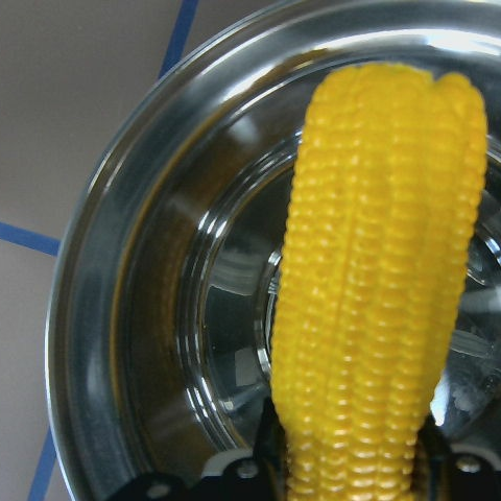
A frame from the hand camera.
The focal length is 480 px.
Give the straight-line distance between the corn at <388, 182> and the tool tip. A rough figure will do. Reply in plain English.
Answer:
From the end effector fingertips to the corn at <388, 182> it is 9 cm.
